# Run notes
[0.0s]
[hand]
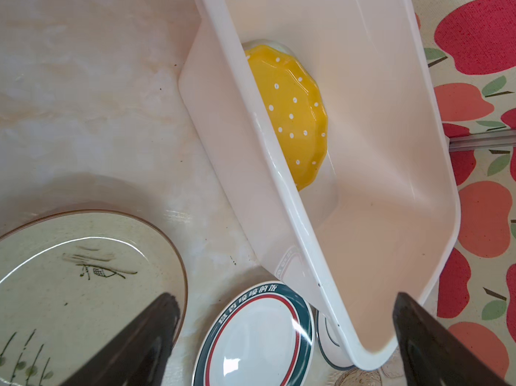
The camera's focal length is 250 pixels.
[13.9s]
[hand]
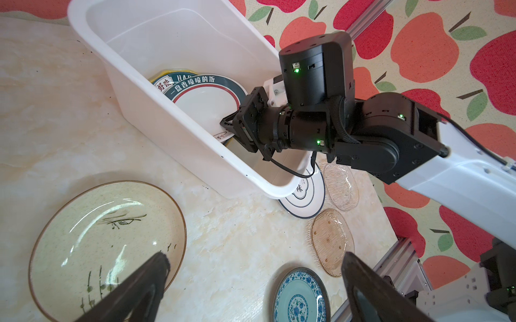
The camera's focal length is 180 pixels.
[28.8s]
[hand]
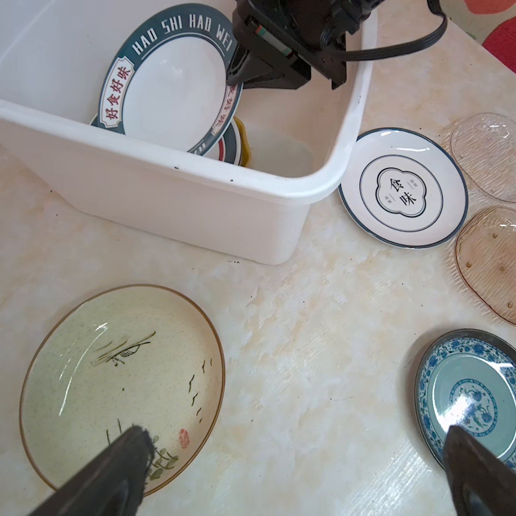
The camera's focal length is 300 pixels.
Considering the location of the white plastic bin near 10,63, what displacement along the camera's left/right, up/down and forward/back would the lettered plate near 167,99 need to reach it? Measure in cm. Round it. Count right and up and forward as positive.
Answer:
-13, 1, -5
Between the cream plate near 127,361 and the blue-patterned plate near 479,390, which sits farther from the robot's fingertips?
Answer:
blue-patterned plate
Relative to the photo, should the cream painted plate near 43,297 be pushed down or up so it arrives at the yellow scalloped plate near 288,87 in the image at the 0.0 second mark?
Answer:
up
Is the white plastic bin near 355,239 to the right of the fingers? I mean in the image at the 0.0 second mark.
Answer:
Yes.
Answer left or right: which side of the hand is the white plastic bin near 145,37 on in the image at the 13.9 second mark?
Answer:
left
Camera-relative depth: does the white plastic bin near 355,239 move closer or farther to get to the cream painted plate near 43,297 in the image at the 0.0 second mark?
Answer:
closer
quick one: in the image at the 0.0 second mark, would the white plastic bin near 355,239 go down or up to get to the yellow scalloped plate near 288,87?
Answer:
up
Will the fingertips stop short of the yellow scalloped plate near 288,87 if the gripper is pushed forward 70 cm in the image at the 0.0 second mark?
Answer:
No.
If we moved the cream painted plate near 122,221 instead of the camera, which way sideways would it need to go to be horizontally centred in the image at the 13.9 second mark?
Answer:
right
